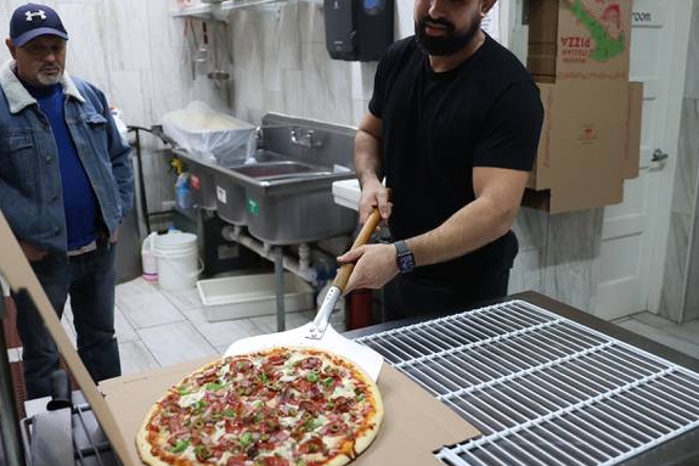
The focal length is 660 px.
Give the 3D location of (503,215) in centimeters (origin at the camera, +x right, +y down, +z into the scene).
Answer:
(38, -4, 160)

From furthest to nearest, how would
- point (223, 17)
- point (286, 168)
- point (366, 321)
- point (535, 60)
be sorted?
1. point (223, 17)
2. point (286, 168)
3. point (366, 321)
4. point (535, 60)

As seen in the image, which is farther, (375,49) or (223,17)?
(223,17)

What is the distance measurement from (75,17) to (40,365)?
2.87 metres

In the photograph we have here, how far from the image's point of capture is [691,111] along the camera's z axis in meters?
3.50

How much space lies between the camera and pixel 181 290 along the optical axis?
14.4 ft

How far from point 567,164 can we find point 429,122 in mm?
1223

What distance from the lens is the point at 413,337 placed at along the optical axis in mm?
1420

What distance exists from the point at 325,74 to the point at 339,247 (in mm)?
988

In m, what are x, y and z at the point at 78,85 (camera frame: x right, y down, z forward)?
(-1.02, -0.55, 2.58)

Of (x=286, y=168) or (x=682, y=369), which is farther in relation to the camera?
(x=286, y=168)

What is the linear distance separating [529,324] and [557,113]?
149 cm

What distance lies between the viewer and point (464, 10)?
5.46 ft

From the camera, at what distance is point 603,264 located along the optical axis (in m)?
3.62

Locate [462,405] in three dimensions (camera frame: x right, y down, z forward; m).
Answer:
(0.20, 0.30, 1.13)

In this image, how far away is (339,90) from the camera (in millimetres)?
3696

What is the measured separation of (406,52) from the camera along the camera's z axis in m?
1.95

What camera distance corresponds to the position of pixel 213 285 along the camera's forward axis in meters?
4.08

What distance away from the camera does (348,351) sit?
132 cm

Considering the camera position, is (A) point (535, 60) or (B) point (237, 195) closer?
(A) point (535, 60)

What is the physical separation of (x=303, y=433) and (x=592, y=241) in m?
2.56

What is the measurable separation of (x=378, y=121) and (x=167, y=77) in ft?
10.7

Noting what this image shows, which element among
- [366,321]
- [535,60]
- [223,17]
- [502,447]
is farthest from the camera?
[223,17]
